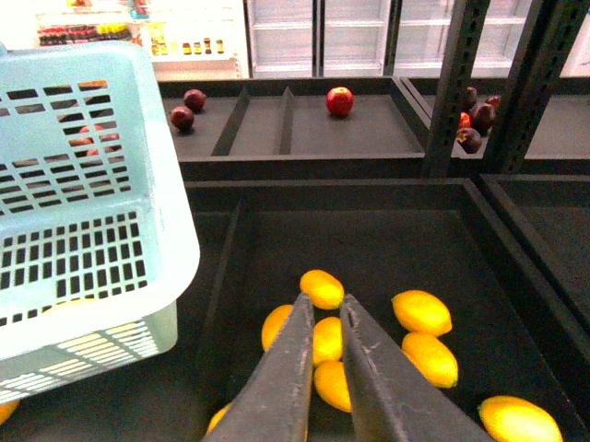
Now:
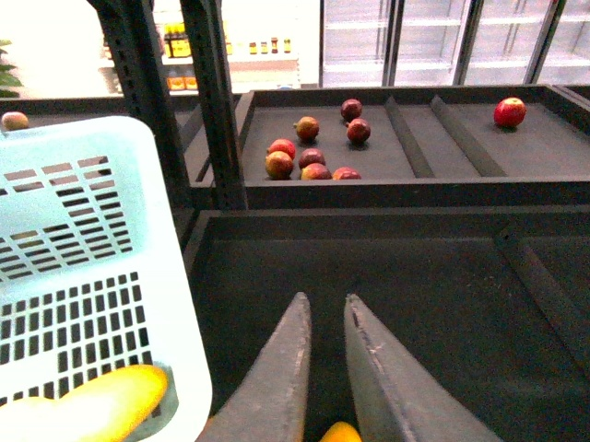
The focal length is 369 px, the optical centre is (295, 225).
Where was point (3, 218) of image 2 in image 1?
[4, 142]
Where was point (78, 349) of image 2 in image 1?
[77, 277]
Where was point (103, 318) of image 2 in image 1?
[101, 251]
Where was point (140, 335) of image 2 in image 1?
[137, 267]
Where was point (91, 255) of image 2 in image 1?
[91, 192]
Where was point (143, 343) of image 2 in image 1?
[139, 274]
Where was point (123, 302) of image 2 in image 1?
[121, 237]
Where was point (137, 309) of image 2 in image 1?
[135, 244]
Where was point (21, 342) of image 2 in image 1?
[21, 270]
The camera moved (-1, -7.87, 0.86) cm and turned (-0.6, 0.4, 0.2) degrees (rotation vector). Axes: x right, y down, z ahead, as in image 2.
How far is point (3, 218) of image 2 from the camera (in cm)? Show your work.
In image 1: (4, 142)
Lens distortion: small
Corrected for the turn = (4, 142) rotated by (0.6, -0.4, -0.2) degrees = (-1, 138)
Shift in y = 138 − 218 = -80 px
Pixels from centre = 138 − 225 = -87 px
Depth = (focal length × move down − pixels from centre × move ahead) / shift = (369 × (-7.87) − (-87) × 0.86) / (-80) = (-2904.03 − (-74.82)) / (-80) = -2829.21 / (-80) = 35.4 cm
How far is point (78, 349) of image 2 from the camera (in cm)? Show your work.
In image 1: (77, 277)
Lens distortion: small
Corrected for the turn = (77, 277) rotated by (0.6, -0.4, -0.2) degrees = (74, 274)
Shift in y = 274 − 349 = -75 px
Pixels from centre = 274 − 225 = 49 px
Depth = (focal length × move down − pixels from centre × move ahead) / shift = (369 × (-7.87) − 49 × 0.86) / (-75) = (-2904.03 − 42.14) / (-75) = -2946.17 / (-75) = 39.3 cm
